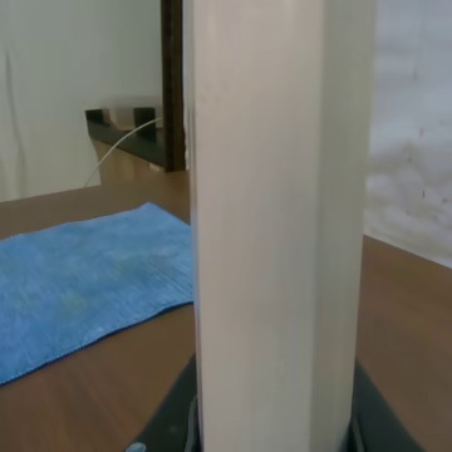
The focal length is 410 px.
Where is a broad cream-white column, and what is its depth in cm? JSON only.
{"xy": [280, 54], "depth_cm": 4.9}
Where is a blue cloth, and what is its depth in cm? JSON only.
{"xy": [35, 293], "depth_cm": 42.8}
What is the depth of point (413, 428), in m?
0.28
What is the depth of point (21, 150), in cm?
141.9
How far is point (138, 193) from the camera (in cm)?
74.7
